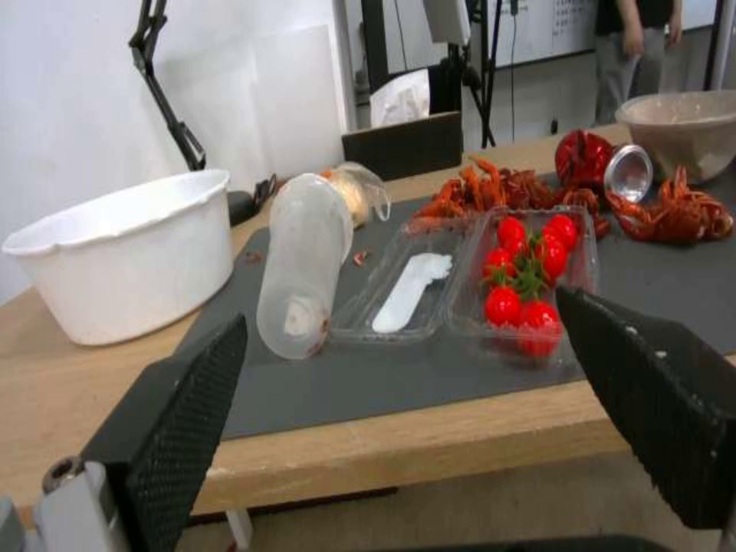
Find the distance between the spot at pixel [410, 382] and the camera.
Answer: 0.268 m
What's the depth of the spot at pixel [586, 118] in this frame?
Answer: 2.673 m
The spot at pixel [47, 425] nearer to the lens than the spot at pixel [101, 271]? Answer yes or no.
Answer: yes
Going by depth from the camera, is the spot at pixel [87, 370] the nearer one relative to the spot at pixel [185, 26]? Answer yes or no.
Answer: yes
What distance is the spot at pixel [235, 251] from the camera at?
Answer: 0.561 m
